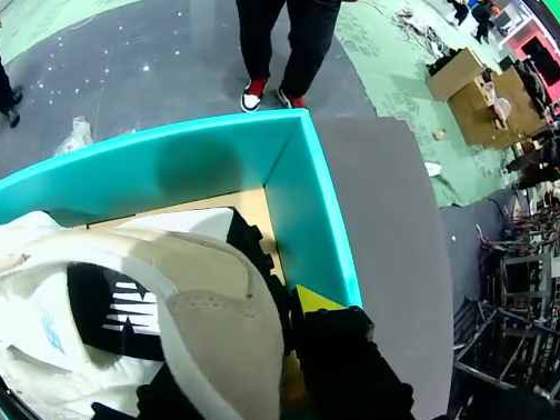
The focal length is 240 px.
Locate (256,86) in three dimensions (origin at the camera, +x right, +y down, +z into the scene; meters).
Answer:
(-0.116, -0.613, 1.051)

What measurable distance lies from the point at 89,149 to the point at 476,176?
2294mm

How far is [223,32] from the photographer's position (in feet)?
3.962

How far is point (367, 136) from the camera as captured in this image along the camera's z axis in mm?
318

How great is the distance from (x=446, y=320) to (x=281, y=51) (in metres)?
1.562

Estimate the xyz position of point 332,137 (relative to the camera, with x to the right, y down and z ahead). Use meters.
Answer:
(0.072, -0.098, 0.303)

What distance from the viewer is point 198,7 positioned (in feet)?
4.017

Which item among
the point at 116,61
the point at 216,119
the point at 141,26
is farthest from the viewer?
the point at 141,26

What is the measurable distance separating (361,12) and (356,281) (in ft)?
8.388

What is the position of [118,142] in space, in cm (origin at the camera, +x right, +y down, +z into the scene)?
(-8.8, -3.6, 10.3)

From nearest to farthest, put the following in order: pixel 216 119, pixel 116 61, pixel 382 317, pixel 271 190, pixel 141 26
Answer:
pixel 216 119
pixel 271 190
pixel 382 317
pixel 116 61
pixel 141 26

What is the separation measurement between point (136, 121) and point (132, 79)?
0.329 metres

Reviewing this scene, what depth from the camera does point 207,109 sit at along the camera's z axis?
1077 millimetres

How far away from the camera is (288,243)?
206 mm

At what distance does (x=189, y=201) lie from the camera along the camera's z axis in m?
0.233

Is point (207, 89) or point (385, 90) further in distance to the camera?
point (385, 90)

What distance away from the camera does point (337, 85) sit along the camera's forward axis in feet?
4.225

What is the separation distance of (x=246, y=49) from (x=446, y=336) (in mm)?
1151

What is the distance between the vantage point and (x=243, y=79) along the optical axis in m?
1.159

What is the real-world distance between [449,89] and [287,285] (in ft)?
6.944

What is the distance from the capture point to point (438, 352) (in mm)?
281

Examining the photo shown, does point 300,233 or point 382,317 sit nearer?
point 300,233

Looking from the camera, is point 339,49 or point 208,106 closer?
point 208,106
